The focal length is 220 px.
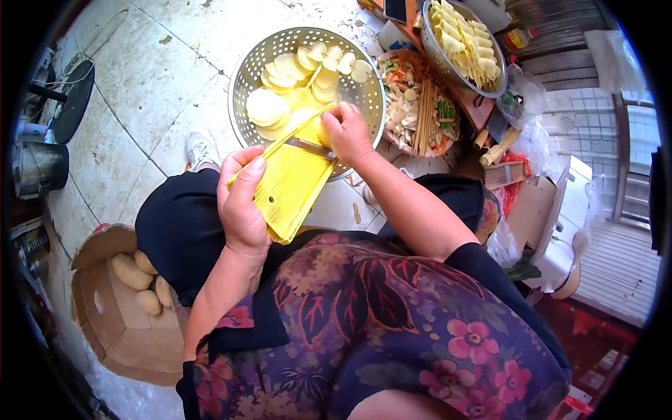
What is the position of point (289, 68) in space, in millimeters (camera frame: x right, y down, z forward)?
(-104, -285, 388)

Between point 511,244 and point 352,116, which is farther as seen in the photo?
point 511,244

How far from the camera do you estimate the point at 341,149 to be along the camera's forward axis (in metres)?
0.342

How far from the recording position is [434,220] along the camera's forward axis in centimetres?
27.4

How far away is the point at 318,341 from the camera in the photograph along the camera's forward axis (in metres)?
0.171

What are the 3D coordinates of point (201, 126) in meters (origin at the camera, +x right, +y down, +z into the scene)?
(-0.463, -0.254, 0.588)

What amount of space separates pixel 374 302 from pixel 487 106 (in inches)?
31.93

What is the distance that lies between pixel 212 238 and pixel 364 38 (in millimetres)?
917

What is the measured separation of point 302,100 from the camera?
1.429 ft

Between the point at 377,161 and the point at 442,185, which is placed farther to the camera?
the point at 442,185

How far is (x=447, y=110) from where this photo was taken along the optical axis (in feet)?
1.989

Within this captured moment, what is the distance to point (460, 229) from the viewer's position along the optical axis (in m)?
0.266

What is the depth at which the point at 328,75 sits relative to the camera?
0.428m

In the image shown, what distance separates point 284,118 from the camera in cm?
42.2

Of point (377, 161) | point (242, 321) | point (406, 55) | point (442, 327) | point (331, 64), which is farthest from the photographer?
point (406, 55)

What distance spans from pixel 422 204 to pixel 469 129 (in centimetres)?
68.5

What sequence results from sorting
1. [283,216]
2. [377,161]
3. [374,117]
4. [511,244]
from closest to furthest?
1. [283,216]
2. [377,161]
3. [374,117]
4. [511,244]

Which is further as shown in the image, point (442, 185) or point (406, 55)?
point (406, 55)

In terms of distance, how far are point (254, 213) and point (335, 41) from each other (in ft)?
1.366

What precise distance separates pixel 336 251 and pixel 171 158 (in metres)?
0.695

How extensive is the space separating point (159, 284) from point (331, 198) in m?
0.664

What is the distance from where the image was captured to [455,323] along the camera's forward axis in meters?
0.123

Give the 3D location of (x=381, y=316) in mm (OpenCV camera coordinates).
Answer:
(35, 95, 157)
